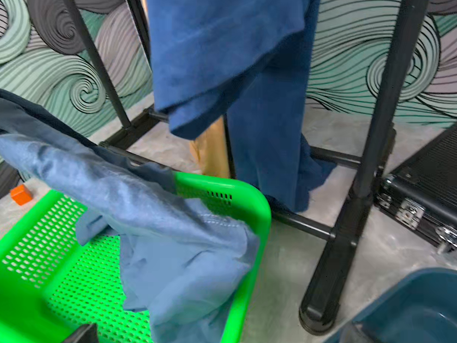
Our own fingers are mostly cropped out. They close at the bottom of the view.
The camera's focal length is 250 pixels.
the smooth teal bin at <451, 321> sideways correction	Right: 26.6 centimeters.
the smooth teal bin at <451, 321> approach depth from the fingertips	13.4 centimeters.
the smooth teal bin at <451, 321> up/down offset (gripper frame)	Down: 16.1 centimeters.
